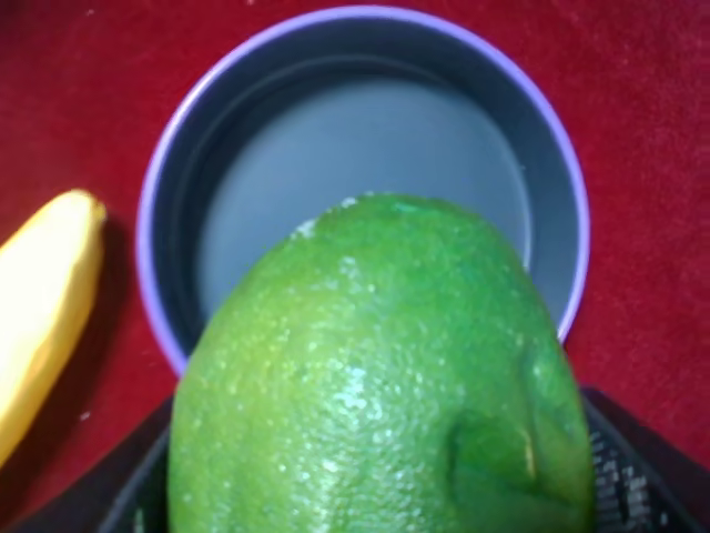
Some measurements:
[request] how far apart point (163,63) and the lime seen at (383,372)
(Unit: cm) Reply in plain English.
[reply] Looks like 20.2 cm.
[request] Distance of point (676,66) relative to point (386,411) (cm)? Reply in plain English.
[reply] They're about 26.2 cm apart.
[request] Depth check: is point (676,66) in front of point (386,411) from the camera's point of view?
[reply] no
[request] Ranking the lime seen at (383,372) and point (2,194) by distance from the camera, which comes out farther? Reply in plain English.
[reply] That's point (2,194).
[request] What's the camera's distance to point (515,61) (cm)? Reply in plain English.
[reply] It's roughly 27.0 cm from the lens.
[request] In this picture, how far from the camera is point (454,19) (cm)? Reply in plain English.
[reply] Around 26.5 cm.
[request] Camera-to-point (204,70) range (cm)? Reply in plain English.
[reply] The camera is 25.0 cm from point (204,70).
